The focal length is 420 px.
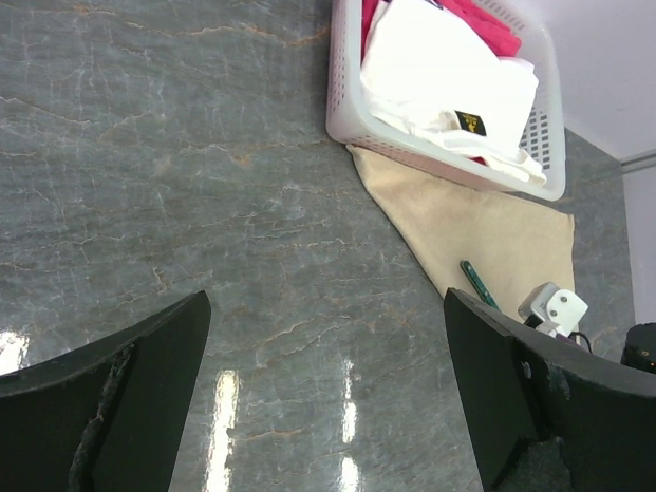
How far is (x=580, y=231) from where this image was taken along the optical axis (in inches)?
29.53

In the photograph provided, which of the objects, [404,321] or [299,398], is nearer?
[299,398]

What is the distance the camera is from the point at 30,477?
65mm

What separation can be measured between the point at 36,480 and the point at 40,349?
0.284 m

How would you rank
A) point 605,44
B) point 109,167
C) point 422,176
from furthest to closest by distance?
point 605,44 > point 422,176 > point 109,167

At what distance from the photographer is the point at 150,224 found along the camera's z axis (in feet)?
1.154

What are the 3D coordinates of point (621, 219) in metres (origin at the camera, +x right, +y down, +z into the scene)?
(0.614, -0.056, 0.854)

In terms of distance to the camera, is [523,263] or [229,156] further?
[523,263]

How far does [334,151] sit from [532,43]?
34.7cm

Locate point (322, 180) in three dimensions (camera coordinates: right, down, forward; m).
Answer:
(-0.006, -0.072, 0.455)

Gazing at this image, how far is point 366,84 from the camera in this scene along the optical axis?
0.441 metres

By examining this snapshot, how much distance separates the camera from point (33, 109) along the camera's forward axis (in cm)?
31.8

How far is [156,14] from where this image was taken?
0.382 meters

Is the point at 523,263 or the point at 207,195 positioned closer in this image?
the point at 207,195

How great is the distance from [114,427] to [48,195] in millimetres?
296

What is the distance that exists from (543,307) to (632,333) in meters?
0.072

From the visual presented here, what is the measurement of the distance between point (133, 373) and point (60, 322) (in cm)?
26.6

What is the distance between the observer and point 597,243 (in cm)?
77.9

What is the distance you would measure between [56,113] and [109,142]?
0.041m

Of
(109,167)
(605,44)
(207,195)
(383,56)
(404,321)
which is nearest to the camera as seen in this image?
(109,167)

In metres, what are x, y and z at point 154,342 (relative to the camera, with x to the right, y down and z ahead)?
(-0.043, 0.024, 0.104)

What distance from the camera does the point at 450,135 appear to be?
1.442 feet

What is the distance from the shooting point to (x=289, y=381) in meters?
0.398
